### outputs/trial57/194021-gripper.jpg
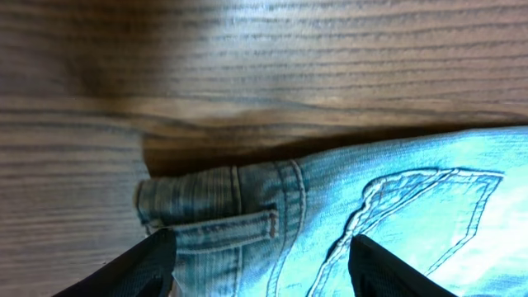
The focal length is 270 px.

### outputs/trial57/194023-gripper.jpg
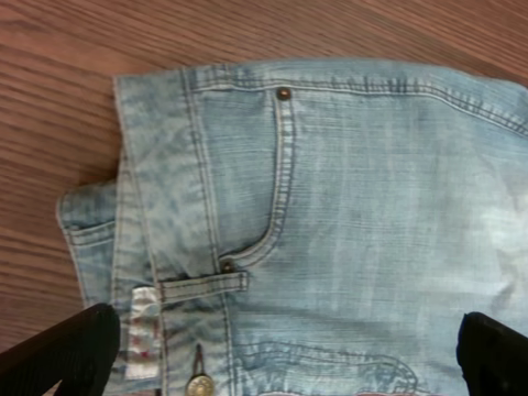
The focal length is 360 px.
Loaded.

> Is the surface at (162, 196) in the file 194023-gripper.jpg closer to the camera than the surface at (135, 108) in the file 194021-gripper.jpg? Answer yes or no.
No.
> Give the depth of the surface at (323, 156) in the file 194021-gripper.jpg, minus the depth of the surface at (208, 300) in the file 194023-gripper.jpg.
-3.7 inches.
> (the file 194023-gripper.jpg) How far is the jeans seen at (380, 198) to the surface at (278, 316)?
4.0 inches.
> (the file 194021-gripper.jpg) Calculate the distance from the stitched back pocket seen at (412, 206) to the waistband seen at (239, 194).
4.4 inches.
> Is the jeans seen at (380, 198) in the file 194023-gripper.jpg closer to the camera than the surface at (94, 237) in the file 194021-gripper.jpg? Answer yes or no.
No.
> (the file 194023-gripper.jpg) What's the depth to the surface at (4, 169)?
8.8 inches.
